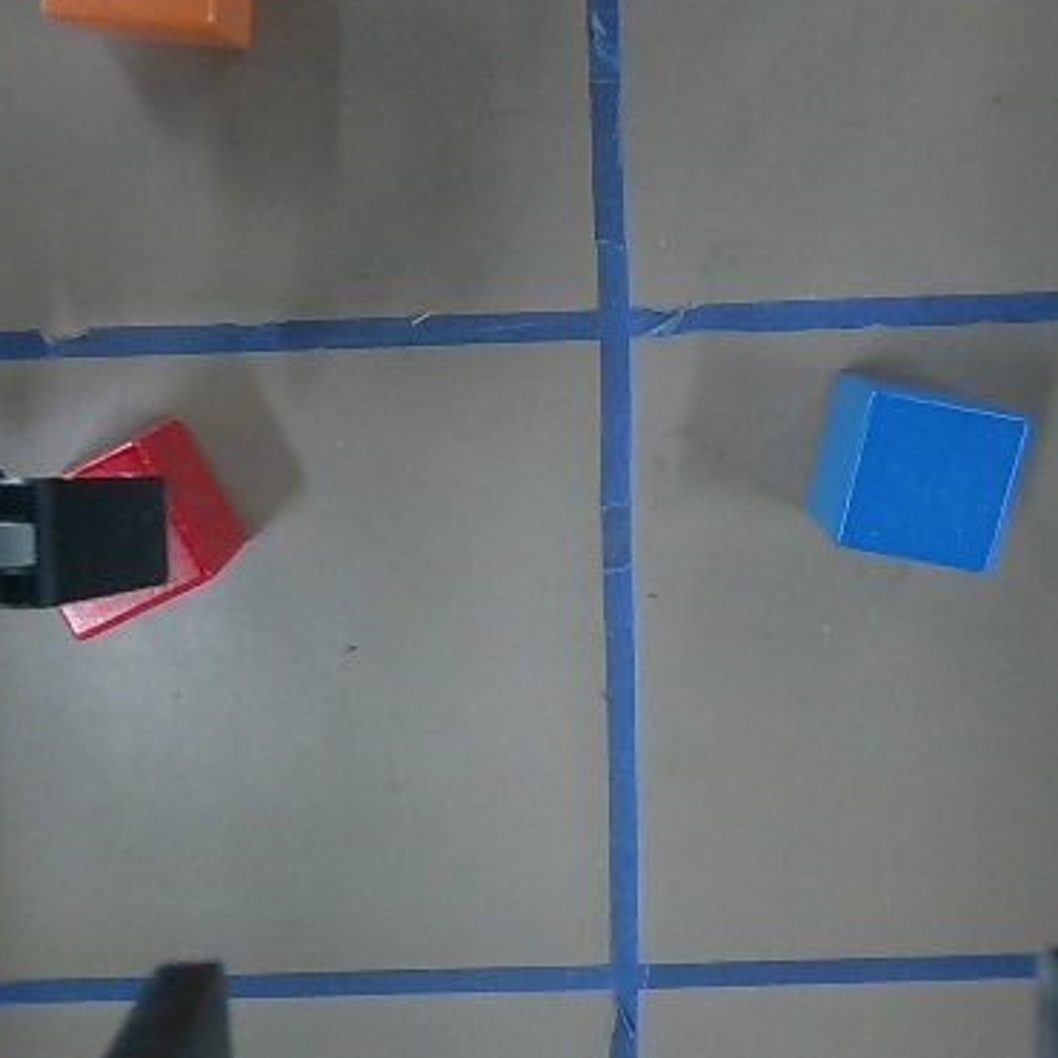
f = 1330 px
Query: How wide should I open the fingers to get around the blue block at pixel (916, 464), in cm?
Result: 6.1
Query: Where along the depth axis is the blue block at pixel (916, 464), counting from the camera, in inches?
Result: 15.6
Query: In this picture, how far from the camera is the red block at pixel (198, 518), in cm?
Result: 41.9
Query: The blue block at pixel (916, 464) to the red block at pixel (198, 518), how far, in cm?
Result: 22.1
